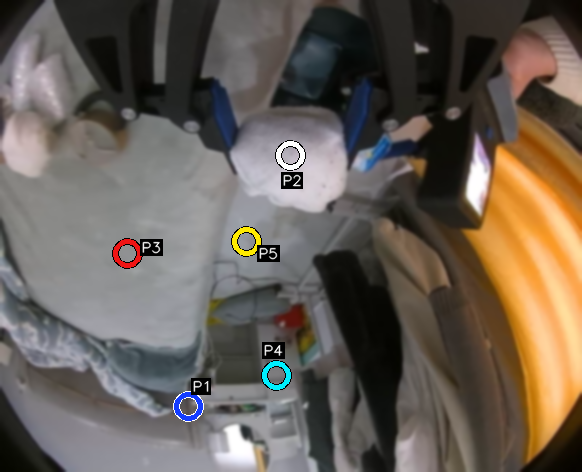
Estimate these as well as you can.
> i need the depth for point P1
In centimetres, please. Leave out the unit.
97.2
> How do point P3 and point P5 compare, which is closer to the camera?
point P3
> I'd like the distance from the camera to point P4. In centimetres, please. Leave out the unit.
126.0
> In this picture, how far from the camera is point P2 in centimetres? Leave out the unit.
8.7
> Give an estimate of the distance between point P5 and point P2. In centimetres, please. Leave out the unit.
87.0
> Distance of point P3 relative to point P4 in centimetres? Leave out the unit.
140.0
